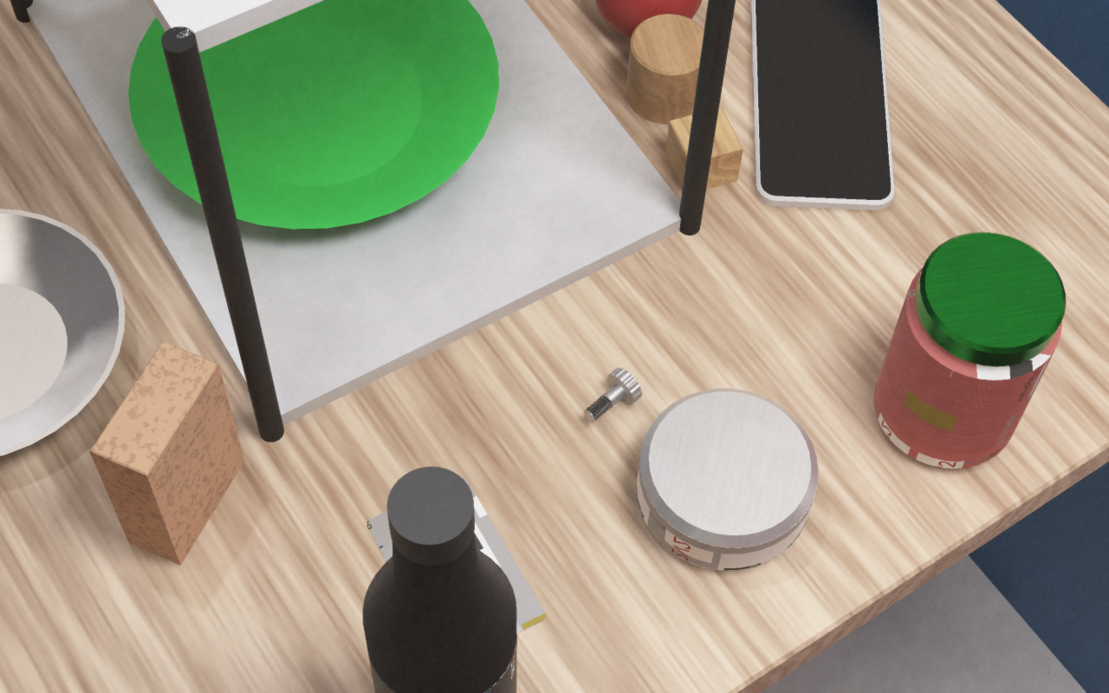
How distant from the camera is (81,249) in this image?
0.92m

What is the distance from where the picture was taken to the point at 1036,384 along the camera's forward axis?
838 millimetres

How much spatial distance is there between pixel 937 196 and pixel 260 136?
1.211ft

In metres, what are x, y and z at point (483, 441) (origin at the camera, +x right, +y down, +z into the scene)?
(-0.036, 0.047, 0.892)

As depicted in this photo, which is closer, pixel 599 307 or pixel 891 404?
pixel 891 404

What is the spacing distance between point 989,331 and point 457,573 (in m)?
0.29

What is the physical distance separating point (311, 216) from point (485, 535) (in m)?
0.19

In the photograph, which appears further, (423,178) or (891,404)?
(423,178)

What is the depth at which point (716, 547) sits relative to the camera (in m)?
0.83

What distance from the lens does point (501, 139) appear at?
97.7cm

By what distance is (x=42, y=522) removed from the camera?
86.4 centimetres

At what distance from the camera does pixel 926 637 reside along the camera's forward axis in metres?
1.71

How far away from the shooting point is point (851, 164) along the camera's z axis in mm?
977

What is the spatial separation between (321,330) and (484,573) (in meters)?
0.28

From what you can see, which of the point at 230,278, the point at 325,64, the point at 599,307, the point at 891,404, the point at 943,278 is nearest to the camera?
the point at 230,278

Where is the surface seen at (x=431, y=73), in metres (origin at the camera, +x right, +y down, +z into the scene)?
(-0.068, -0.151, 0.991)

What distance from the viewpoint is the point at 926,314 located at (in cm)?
80.8

